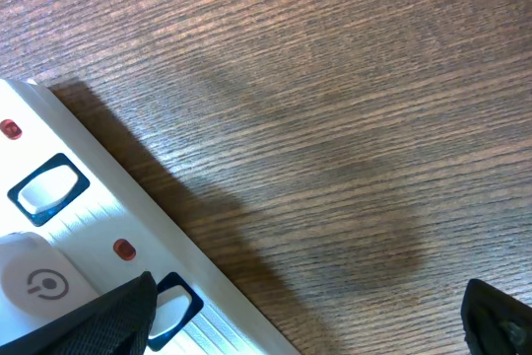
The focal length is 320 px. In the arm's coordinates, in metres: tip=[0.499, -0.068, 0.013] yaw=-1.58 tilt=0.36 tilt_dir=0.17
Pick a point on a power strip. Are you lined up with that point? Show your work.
Power strip: pixel (111, 213)
Spot straight below the gripper: (313, 266)
Error right in the picture ≈ -0.063 m
Error up in the picture ≈ 0.022 m
Picture right, in the arm's axes = (cos(yaw), sin(yaw)) = (cos(-1.58), sin(-1.58)) = (-0.009, -1.000)
Picture up, in the arm's axes = (-sin(yaw), cos(yaw)) = (1.000, -0.009)
Move = error right · picture right + error up · picture up = -0.063 · (-0.009, -1.000) + 0.022 · (1.000, -0.009) = (0.023, 0.063) m
Target = tip + move = (0.499, -0.068) + (0.023, 0.063) = (0.522, -0.005) m
Distance to move = √(0.023² + 0.063²) = 0.067 m
Lined up (within 0.02 m)? 0.067 ≥ 0.02, so no
